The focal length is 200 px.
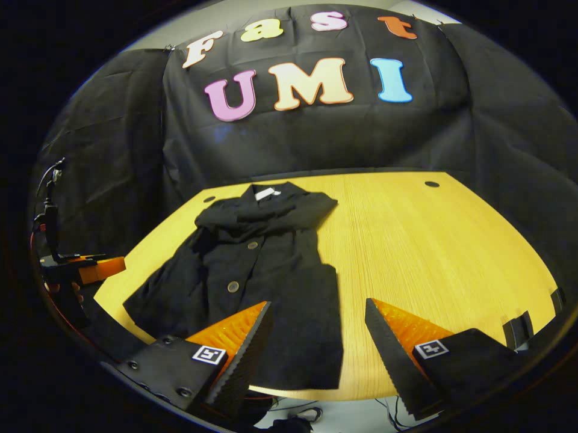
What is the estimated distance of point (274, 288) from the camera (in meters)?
0.26

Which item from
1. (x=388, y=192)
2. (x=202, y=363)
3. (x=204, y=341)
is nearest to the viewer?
(x=202, y=363)

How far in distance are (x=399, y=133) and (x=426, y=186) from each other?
15.67 inches

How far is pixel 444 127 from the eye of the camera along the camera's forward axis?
0.65 meters

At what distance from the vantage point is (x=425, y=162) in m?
0.78

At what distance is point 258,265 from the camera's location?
31.4cm

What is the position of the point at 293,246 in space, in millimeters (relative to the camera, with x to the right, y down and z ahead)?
(8, 60, 353)

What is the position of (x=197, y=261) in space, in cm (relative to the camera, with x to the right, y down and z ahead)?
(-16.0, 8.3, 30.8)

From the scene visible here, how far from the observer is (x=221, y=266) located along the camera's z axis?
320 millimetres

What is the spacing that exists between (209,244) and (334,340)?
298 millimetres

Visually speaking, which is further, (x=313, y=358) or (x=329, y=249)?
(x=329, y=249)

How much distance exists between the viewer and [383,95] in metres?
0.65

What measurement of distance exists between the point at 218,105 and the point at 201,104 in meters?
0.11

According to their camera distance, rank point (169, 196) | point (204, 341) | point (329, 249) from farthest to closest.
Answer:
1. point (169, 196)
2. point (329, 249)
3. point (204, 341)

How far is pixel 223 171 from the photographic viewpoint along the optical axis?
1.00 meters

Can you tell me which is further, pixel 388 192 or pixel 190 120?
pixel 190 120

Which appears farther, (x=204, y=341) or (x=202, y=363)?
(x=204, y=341)

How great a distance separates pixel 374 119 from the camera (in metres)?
0.73

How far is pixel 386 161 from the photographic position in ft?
2.73

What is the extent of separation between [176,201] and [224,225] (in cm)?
86.7

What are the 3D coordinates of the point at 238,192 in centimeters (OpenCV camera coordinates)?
(-19.1, -10.5, 73.6)

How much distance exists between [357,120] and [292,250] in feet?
2.46

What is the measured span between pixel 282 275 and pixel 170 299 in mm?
185
